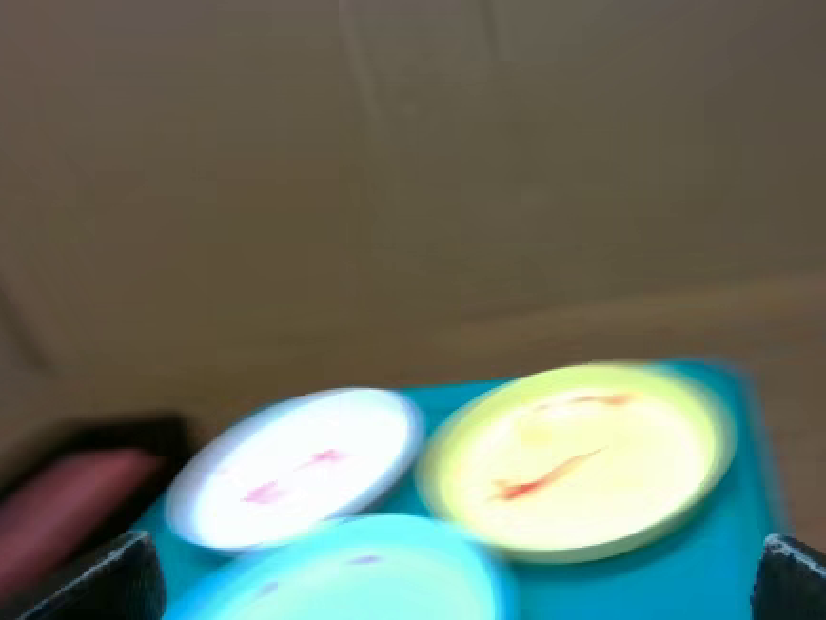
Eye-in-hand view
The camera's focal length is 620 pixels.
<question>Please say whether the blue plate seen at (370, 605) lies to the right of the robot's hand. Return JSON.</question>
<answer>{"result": false}</answer>
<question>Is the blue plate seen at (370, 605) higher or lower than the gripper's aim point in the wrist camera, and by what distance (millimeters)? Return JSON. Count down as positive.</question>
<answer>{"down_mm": 198}</answer>
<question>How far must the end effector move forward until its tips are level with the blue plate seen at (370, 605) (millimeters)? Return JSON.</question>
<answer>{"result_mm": 171}</answer>
